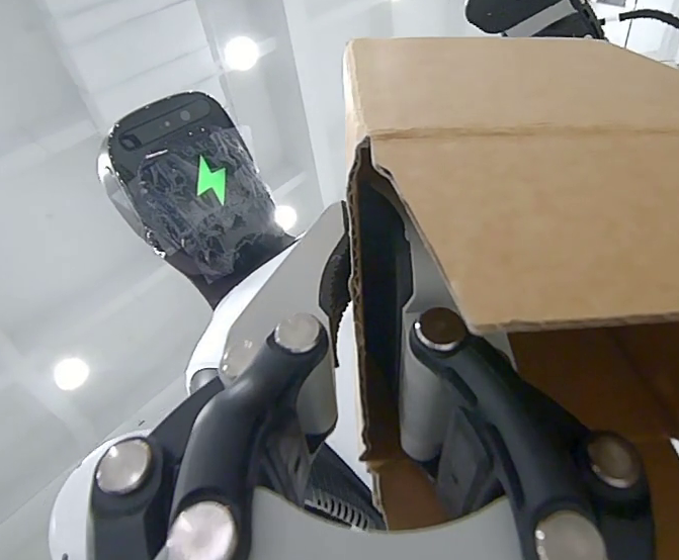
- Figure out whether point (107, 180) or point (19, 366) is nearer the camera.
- Point (107, 180)
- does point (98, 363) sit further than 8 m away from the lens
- No
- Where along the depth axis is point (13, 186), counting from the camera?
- 3.23 m
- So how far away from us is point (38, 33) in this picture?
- 2.95 m
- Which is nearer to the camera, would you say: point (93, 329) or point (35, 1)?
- Point (35, 1)
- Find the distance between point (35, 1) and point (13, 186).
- 1.15 m
